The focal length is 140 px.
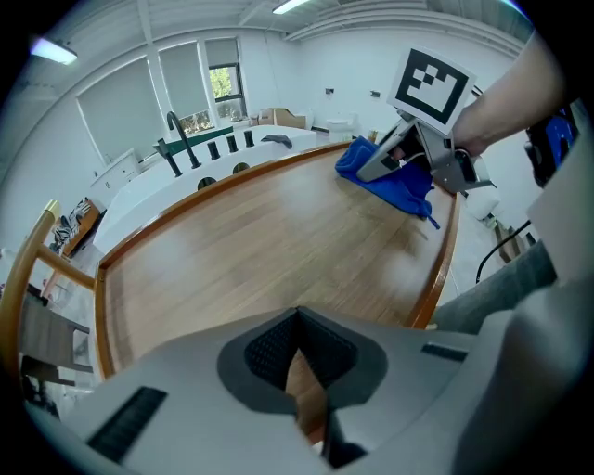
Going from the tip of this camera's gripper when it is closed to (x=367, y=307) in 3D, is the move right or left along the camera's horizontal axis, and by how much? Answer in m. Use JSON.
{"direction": "right", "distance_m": 0.055}

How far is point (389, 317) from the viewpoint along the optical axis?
0.335 ft

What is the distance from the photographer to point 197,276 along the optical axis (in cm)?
12.5

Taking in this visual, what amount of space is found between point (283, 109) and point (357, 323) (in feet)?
10.464

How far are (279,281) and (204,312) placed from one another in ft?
0.249

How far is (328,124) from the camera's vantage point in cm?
228.9

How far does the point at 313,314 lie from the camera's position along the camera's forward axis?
0.095m

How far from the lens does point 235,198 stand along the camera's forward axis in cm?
19.1

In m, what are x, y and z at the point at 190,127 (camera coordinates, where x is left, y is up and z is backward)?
(2.367, 2.518, -2.220)

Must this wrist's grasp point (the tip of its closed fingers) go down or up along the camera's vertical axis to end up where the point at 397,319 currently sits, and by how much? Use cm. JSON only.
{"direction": "down", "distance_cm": 1.9}

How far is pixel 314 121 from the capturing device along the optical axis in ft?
10.193

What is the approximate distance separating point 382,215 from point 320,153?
0.194 m

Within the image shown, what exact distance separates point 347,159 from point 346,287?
0.193 meters

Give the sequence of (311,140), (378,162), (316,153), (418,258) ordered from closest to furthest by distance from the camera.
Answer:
(418,258)
(378,162)
(316,153)
(311,140)

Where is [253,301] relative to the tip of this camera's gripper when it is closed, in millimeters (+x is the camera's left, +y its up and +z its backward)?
(45, -1, -5)

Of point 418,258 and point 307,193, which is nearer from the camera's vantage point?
point 418,258

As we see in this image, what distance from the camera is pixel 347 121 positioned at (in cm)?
224.7

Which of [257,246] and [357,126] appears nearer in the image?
[257,246]

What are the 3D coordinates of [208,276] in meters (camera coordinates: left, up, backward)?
(0.088, -0.037, -0.126)

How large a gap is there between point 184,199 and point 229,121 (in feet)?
13.489

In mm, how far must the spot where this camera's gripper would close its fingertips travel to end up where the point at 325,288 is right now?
24

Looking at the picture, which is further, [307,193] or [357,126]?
[357,126]

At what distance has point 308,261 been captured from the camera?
5.39 inches

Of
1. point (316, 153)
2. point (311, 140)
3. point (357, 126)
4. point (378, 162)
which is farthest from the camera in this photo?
point (357, 126)

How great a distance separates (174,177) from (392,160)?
82.3cm

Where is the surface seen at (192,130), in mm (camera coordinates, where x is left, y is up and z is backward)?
(2350, 2482, -2289)

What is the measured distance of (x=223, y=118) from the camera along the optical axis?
256.6 cm
